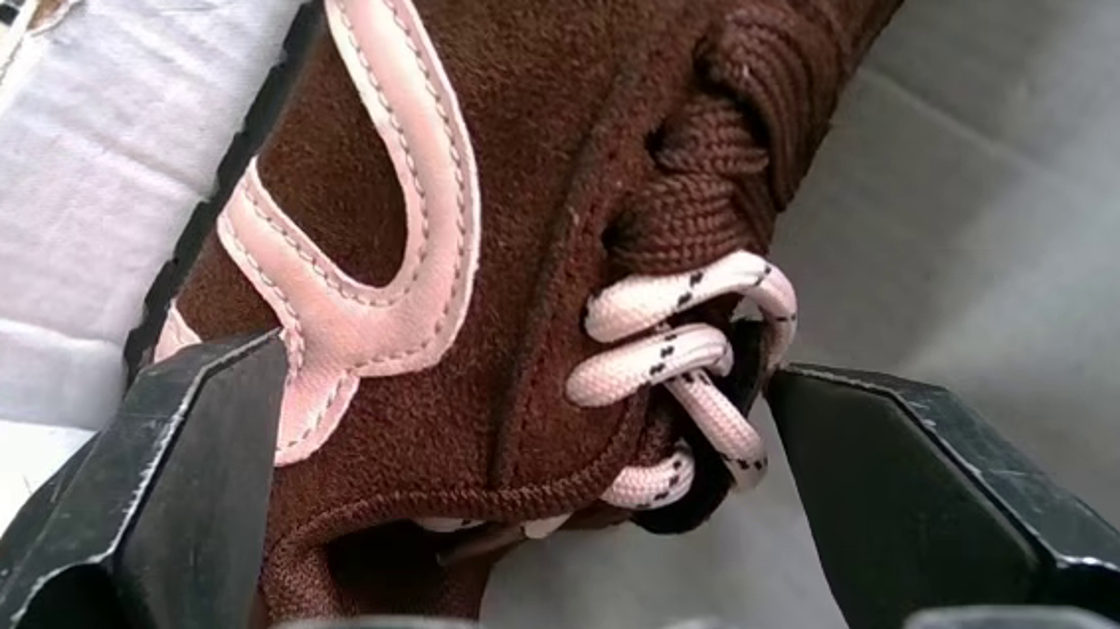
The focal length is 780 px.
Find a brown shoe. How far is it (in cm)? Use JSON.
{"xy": [497, 224], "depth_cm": 10.0}
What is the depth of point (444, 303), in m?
0.103
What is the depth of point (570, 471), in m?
0.102
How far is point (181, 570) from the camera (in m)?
0.065
